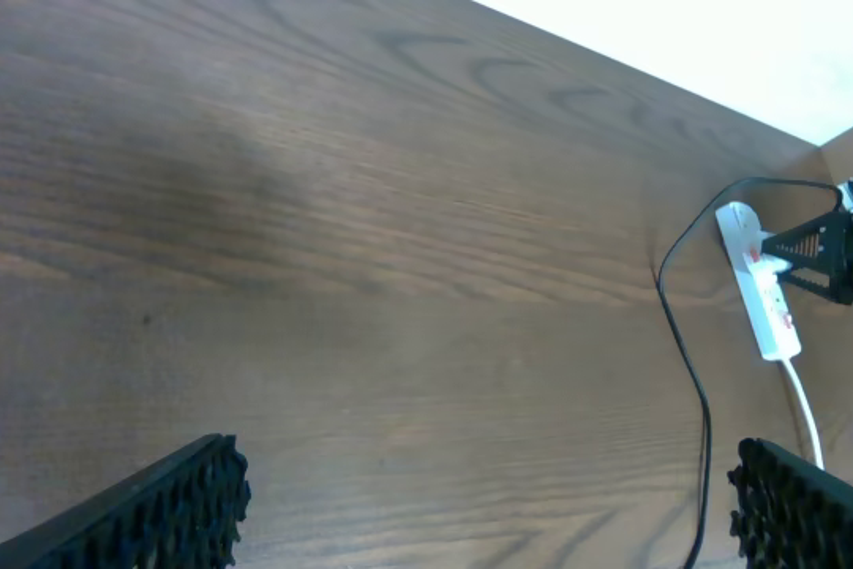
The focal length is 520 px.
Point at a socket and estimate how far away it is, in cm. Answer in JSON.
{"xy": [763, 285], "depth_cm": 64.0}
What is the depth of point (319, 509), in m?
0.306
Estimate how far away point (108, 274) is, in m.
0.288
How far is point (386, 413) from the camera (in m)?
0.349
